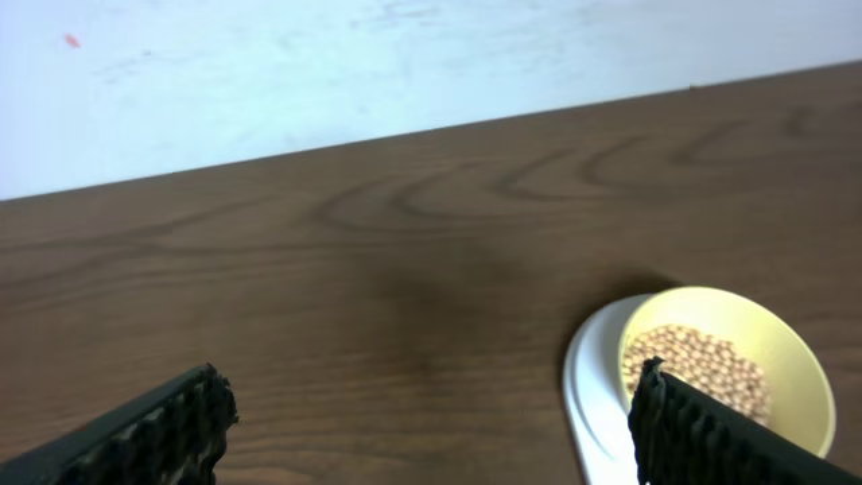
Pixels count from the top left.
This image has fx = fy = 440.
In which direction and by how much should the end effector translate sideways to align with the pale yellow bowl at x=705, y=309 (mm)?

186 mm right, approximately.

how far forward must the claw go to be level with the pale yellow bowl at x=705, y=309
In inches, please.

7.0 in more.

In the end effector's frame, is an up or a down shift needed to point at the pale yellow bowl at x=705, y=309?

Move the gripper down.

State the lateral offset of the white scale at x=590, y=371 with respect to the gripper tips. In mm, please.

Something like 112 mm right.

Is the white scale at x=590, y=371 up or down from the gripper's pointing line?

Move down.

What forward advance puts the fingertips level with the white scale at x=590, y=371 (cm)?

Roughly 17.0 cm ahead of the tips.

